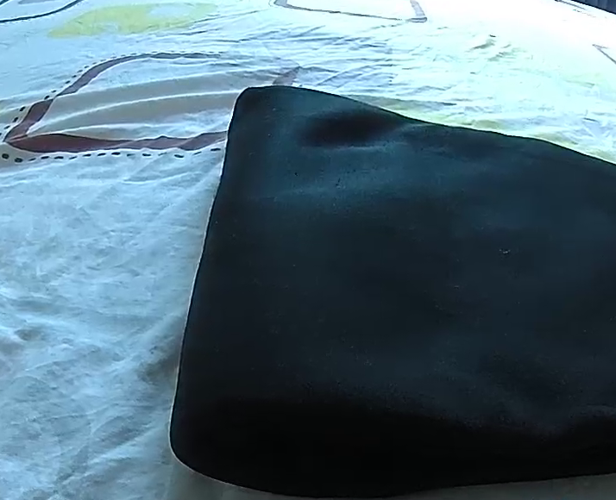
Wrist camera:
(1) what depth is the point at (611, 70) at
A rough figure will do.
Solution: 69 centimetres.
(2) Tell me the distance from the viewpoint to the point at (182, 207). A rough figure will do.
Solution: 27 centimetres.
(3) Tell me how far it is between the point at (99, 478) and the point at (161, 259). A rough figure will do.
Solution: 11 centimetres.
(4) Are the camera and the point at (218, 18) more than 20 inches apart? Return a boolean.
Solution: True
